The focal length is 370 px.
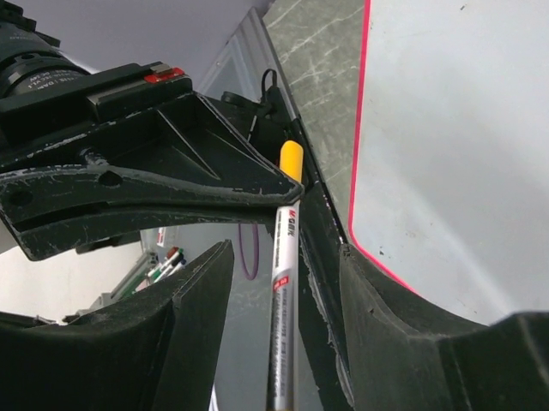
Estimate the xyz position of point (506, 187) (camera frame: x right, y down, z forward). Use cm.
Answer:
(15.6, -1.2, 23.9)

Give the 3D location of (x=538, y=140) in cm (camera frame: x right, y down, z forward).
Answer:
(15.7, -3.9, 21.0)

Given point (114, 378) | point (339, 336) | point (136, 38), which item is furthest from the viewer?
point (136, 38)

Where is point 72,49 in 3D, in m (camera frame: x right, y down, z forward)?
(-0.356, -0.277, 0.675)

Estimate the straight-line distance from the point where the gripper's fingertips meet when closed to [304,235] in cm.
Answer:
37.7

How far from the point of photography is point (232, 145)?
0.626ft

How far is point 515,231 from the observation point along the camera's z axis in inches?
9.56

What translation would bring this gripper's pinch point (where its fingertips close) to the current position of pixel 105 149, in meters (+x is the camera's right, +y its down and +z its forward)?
(-0.080, -0.043, 0.023)

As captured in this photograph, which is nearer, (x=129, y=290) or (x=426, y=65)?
(x=426, y=65)

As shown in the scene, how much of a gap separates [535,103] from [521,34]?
0.039 m

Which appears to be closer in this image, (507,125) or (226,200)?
(226,200)

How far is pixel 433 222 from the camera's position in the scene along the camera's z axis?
1.007ft

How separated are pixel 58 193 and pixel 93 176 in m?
0.015

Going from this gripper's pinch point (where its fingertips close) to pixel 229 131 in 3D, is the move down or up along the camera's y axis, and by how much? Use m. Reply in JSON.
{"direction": "up", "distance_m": 0.056}

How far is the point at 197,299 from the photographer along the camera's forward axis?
9.8 cm

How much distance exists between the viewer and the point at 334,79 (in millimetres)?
516

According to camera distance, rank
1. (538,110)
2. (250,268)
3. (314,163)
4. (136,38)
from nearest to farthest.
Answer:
(538,110) < (314,163) < (250,268) < (136,38)

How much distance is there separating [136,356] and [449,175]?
268 millimetres

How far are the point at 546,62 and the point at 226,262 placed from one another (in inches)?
7.97

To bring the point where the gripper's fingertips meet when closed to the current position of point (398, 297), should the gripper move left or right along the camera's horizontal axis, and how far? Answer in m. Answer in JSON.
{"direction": "right", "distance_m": 0.025}

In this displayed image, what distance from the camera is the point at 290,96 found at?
586 millimetres

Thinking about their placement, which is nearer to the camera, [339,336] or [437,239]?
[437,239]

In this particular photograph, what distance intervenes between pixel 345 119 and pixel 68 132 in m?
0.385

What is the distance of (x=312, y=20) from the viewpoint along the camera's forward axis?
0.567 meters

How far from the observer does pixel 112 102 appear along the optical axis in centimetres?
17.0

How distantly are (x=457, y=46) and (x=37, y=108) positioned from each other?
0.784 ft

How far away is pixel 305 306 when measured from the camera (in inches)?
19.80
